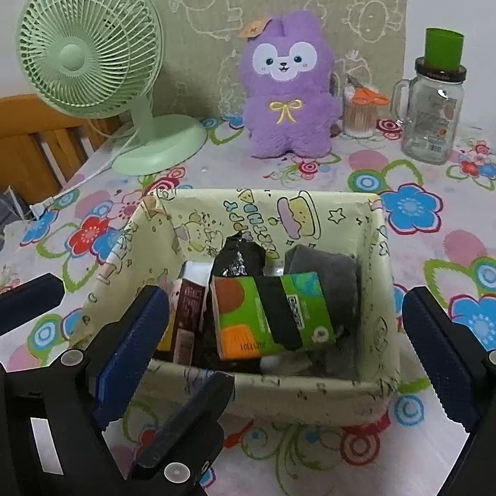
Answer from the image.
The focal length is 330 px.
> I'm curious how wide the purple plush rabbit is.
Just about 123 mm.
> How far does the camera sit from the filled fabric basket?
Roughly 136 mm.
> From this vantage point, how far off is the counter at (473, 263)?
Roughly 299 mm.
